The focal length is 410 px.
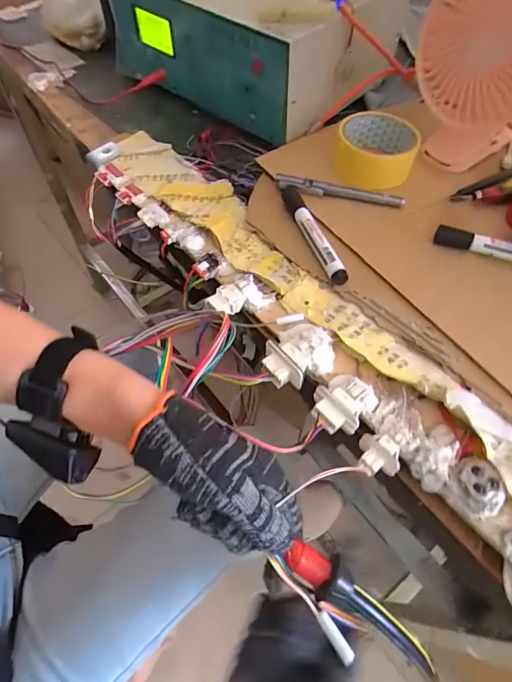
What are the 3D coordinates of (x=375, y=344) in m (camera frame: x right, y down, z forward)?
(0.103, 0.003, 0.349)

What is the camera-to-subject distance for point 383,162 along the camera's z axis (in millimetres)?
455

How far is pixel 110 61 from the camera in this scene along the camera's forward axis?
2.129 feet

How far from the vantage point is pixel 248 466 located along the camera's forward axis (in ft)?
0.85

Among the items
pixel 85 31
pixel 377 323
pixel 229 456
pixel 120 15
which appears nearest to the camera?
pixel 229 456

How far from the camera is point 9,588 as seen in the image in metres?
0.40

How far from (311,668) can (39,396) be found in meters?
0.26

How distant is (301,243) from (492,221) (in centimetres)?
22.3

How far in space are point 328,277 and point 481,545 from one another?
0.24 meters

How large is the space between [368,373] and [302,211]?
0.18 meters

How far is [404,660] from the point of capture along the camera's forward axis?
0.86 meters

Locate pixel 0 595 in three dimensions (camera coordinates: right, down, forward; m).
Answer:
(-0.242, 0.241, 0.384)

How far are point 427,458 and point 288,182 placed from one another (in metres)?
0.32

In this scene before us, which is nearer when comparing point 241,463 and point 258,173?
point 241,463

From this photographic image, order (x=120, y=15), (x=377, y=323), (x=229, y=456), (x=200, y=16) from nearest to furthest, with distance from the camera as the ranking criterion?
(x=229, y=456) → (x=377, y=323) → (x=200, y=16) → (x=120, y=15)

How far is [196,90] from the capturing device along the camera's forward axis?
558 millimetres

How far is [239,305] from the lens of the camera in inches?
14.60

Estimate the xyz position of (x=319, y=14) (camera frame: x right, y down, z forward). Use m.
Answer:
(0.075, -0.386, 0.478)

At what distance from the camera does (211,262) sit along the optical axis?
1.305 ft

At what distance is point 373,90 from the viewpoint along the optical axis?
2.058 ft

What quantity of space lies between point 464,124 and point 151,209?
0.35m

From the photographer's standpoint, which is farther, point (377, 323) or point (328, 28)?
point (328, 28)

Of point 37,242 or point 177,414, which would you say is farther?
point 37,242
